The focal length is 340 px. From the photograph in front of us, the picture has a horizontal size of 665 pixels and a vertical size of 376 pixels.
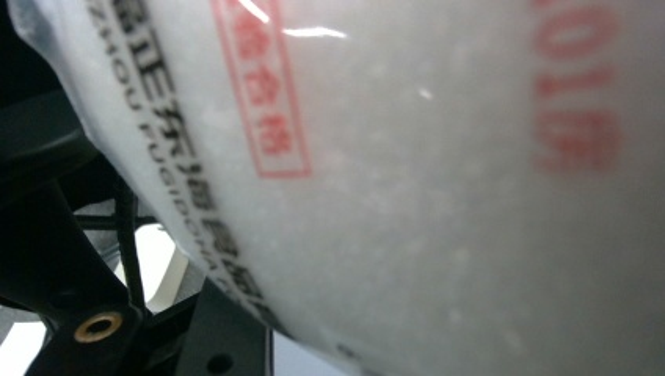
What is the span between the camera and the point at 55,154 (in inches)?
7.31

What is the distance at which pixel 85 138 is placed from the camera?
0.635ft

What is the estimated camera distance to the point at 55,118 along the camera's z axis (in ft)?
0.680

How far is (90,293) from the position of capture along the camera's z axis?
11.86 inches

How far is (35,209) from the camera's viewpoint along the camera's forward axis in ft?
0.779

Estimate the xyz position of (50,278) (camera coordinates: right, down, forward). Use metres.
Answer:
(-0.226, 0.073, 0.272)

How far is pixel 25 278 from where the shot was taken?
260 millimetres

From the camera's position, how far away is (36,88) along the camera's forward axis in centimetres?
25.1

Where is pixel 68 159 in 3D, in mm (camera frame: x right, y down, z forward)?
(-149, -16, 191)

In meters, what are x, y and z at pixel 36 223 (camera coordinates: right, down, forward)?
(-0.212, 0.026, 0.243)

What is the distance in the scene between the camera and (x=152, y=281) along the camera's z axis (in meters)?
1.010

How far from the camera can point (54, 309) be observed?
28.9cm
